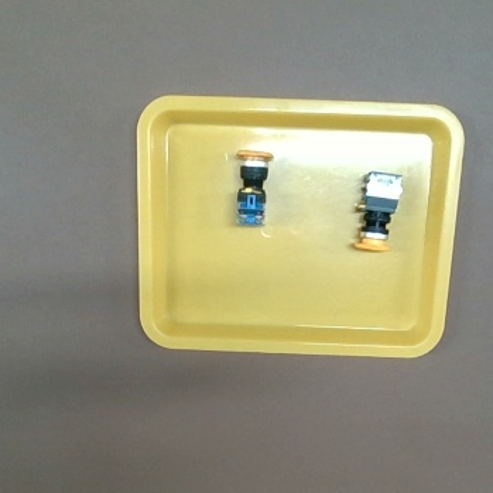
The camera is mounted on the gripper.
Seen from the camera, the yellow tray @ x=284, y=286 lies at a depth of 62 cm.
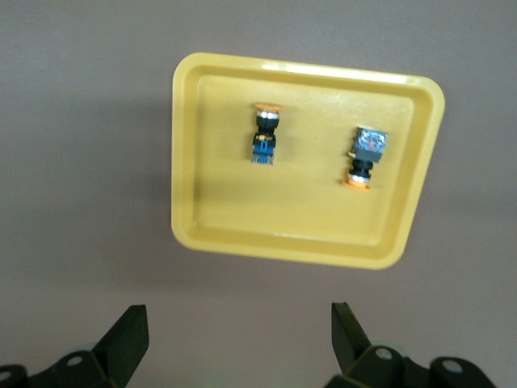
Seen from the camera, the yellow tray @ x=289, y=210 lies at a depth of 46 cm.
